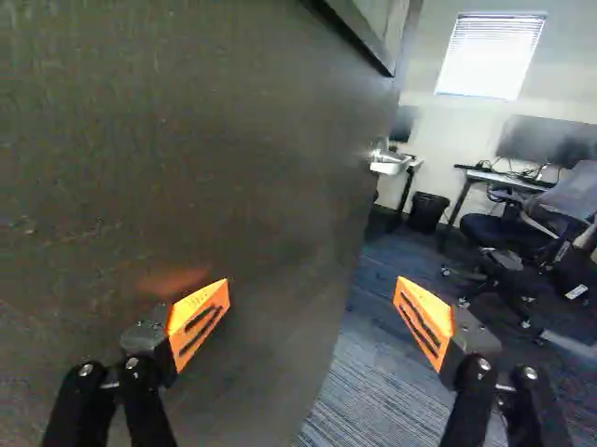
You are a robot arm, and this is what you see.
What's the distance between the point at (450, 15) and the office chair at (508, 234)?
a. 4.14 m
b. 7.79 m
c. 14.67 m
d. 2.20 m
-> d. 2.20 m
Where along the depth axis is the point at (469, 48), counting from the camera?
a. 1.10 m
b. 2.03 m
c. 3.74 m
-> b. 2.03 m
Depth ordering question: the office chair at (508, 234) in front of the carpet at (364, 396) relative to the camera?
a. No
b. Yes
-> a. No
